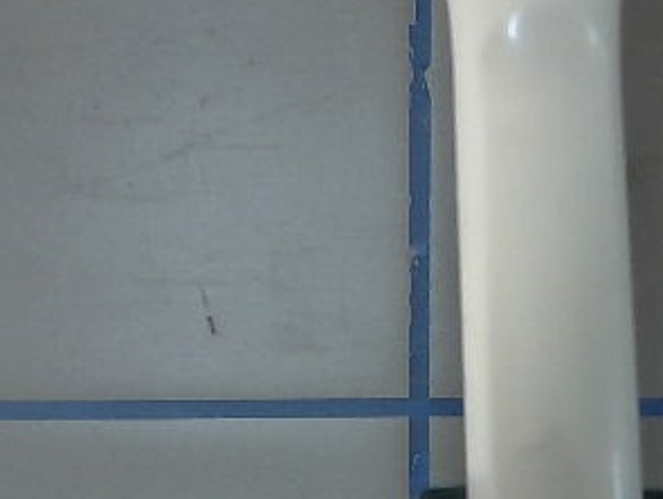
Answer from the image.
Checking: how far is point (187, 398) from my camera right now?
Somewhere near 54.1 centimeters.
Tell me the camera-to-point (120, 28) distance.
The depth is 49.2 centimeters.
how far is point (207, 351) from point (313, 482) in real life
I'd say 8.7 centimeters.
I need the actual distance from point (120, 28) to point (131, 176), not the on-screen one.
My estimate is 7.0 centimeters.
